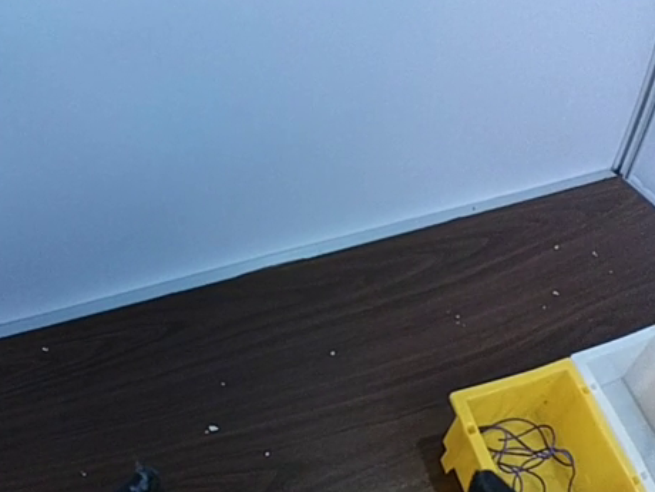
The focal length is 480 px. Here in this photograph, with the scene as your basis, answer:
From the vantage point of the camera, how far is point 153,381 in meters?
0.431

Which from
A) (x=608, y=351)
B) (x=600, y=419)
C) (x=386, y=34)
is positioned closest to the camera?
(x=600, y=419)

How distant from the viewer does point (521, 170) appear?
2.207 ft

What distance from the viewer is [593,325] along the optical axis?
49.3 cm

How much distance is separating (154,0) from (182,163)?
0.166 meters

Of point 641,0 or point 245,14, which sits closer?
point 245,14

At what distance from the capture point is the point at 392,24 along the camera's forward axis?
0.449 m

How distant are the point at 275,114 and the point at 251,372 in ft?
0.836

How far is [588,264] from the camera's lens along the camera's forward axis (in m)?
0.567

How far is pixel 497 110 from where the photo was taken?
22.78 inches

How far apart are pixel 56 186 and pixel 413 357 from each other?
39.2cm

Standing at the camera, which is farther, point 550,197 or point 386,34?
point 550,197

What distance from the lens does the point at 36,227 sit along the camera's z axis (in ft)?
1.411

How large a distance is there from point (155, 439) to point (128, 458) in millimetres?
31

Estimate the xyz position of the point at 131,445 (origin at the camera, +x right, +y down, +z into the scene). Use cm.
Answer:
(-17.5, 17.9, 38.0)

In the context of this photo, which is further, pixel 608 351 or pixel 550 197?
pixel 550 197

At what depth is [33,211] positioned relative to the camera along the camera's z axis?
418mm

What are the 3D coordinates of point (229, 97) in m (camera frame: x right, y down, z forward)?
(-0.092, -0.141, 0.435)

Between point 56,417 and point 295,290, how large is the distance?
28.8 cm

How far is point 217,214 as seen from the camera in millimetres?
515

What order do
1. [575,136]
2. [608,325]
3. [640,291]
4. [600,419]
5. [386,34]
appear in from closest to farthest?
[600,419], [386,34], [608,325], [640,291], [575,136]

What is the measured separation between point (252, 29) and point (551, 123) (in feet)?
1.504

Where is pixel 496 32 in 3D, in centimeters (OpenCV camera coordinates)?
(19.8, -24.8, 49.8)
